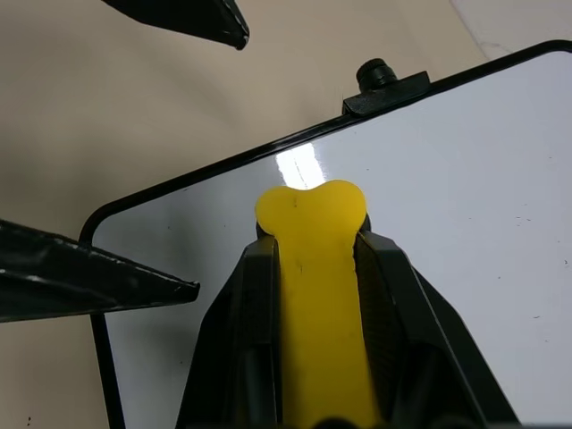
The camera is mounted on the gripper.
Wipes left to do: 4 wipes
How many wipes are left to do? 4 wipes
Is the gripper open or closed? The gripper is closed around a yellow object.
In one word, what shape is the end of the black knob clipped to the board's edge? Round
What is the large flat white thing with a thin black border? A whiteboard
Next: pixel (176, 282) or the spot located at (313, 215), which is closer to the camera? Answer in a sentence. Comparing pixel (176, 282) with the spot located at (313, 215), the nearer to the camera is pixel (176, 282).
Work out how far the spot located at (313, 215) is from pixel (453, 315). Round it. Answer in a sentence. The direct distance between the spot located at (313, 215) and pixel (453, 315) works out to 4 cm.
